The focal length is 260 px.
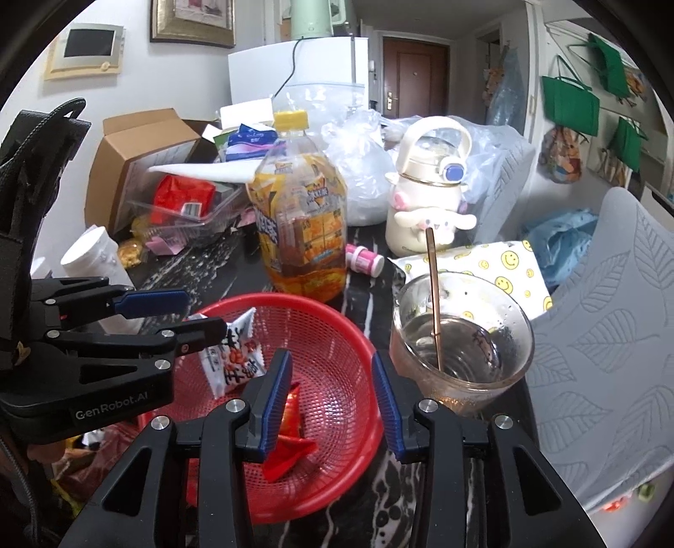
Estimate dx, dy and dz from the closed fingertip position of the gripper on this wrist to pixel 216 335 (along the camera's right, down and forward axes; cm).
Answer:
(-7.2, -0.7, 1.9)

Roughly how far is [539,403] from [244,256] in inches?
21.21

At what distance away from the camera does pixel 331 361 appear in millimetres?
205

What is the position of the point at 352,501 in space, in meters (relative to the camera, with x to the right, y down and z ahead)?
(0.015, 0.153, 0.139)

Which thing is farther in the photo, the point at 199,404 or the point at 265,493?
the point at 199,404

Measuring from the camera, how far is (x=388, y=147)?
602 mm

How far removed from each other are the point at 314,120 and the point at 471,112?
9.263 feet

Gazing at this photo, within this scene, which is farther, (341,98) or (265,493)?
(341,98)

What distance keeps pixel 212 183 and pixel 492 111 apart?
199.2cm

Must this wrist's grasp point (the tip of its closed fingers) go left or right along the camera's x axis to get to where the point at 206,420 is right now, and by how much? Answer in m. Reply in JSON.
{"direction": "left", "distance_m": 0.039}

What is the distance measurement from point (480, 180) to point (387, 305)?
30.4cm

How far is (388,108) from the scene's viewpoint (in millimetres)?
2879

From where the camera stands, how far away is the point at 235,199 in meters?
0.426

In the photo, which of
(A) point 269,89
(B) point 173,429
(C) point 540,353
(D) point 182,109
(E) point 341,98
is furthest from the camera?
(A) point 269,89

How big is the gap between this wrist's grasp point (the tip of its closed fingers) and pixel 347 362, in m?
0.065

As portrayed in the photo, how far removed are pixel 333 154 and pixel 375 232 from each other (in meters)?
0.139

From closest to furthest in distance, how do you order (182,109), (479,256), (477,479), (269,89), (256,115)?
(477,479), (479,256), (256,115), (182,109), (269,89)

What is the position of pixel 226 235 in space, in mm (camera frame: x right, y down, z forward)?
(-185, -93, 422)

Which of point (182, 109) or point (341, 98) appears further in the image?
point (182, 109)

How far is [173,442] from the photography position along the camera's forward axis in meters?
0.056

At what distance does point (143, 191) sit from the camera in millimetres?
387

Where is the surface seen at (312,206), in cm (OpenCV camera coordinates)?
(-1.6, -6.7, 20.7)

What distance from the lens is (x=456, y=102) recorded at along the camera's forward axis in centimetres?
237.0

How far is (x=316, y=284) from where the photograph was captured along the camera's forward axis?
25.7cm

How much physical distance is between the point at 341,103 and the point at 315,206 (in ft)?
1.288

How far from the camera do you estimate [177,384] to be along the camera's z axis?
0.587 feet

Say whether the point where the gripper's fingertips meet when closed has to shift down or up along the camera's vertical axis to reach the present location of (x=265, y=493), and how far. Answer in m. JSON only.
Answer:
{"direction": "down", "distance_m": 0.113}
